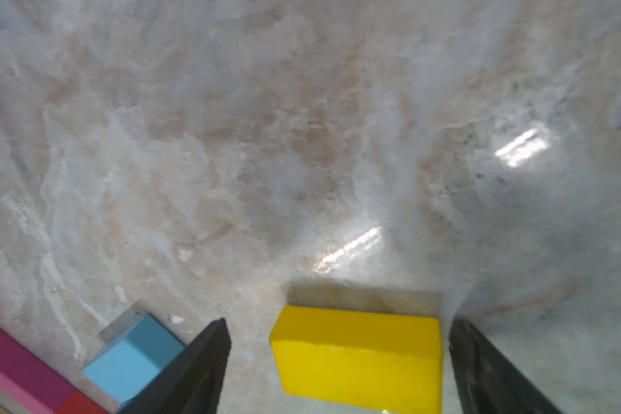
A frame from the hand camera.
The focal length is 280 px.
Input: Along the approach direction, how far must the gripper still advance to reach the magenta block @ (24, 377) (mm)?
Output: 43 mm.
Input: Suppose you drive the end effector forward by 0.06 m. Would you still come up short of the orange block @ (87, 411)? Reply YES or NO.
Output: NO.
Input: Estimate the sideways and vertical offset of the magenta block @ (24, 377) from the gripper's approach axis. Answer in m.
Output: Left by 0.210 m; down by 0.101 m.
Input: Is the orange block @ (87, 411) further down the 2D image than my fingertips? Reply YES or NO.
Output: YES.
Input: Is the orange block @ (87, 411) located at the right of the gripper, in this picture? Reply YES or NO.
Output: NO.
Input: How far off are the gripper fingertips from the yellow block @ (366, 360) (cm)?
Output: 0.9 cm.
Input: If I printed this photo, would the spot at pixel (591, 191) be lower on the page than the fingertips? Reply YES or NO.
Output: NO.
